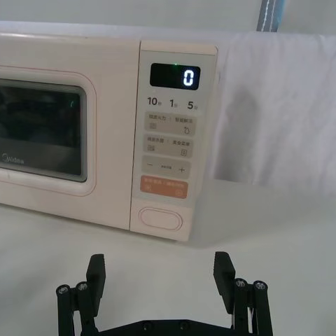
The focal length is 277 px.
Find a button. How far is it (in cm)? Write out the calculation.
Position in the image: (160, 219)
Opposite edges: (139, 215), (182, 222)
Size in the image = sqrt((182 - 139)**2 + (222 - 215)**2) = 44 px
Actual size ~ 5.7 cm
Depth = focal length * actual size / size in the image = 277 * 5.7 / 44 = 35.9 cm
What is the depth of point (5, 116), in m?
0.363
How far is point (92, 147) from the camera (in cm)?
34.8
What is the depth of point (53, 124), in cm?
35.2
